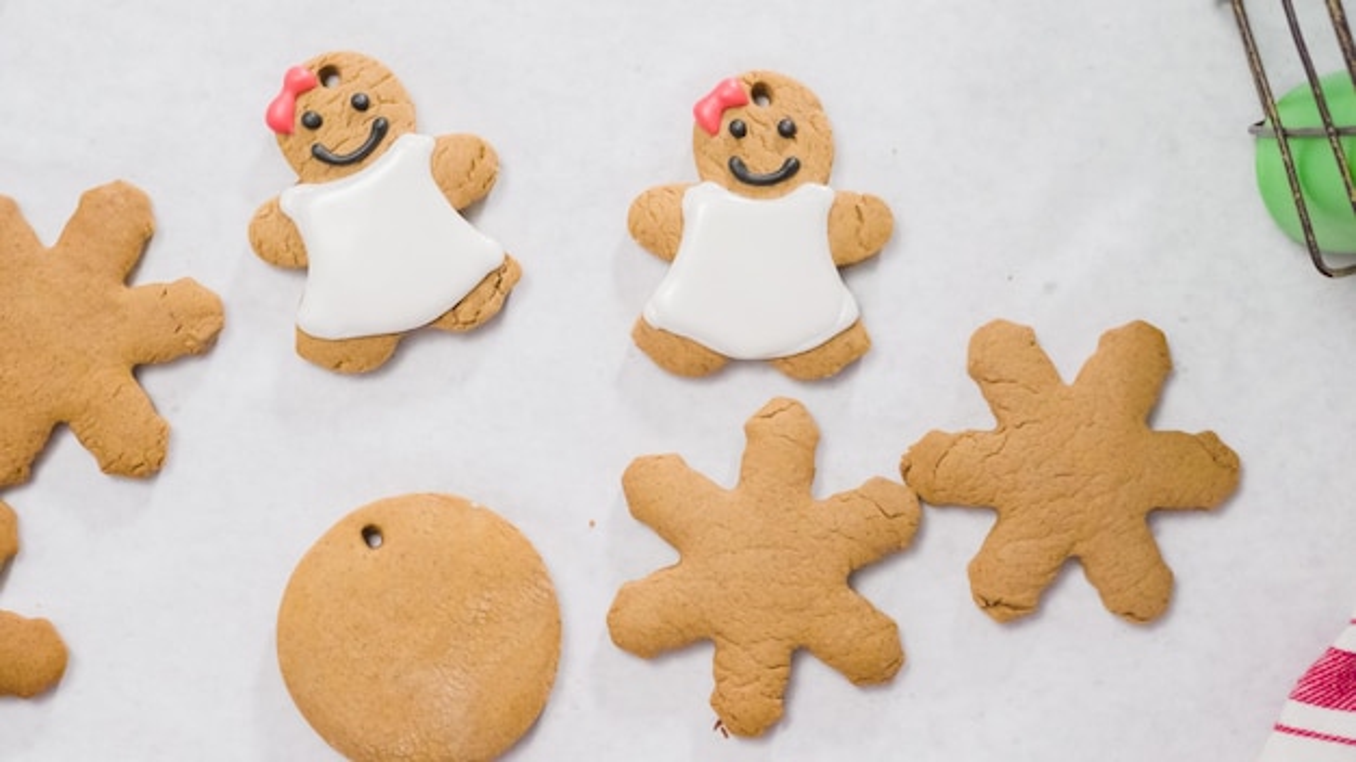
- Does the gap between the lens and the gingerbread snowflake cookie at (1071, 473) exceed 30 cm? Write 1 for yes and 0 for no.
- 1
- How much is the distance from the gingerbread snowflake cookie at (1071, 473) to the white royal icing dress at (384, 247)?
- 19.5 cm.
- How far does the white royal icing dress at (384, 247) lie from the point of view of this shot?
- 61.1 cm.
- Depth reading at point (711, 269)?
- 60.6 cm.
